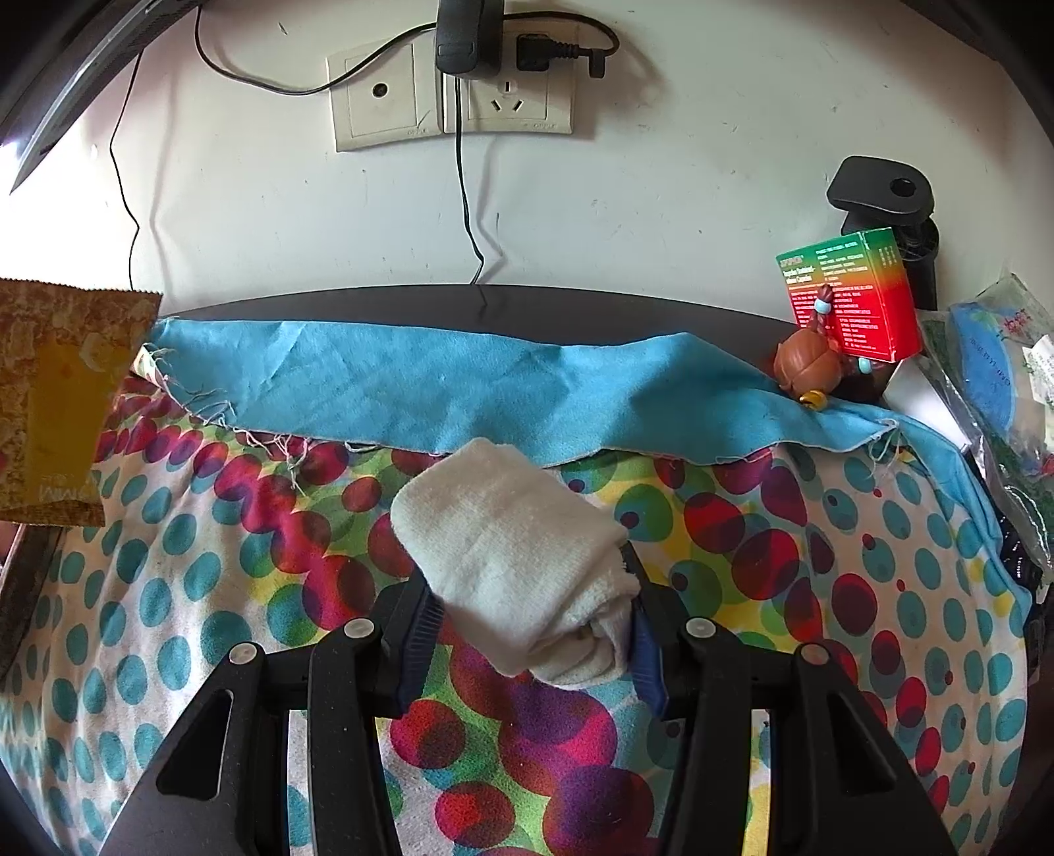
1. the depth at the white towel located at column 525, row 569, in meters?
0.084 m
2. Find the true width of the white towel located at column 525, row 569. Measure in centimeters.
4.4 cm
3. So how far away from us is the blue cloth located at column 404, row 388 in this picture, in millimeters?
205 mm
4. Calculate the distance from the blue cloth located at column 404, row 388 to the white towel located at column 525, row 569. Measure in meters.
0.148 m
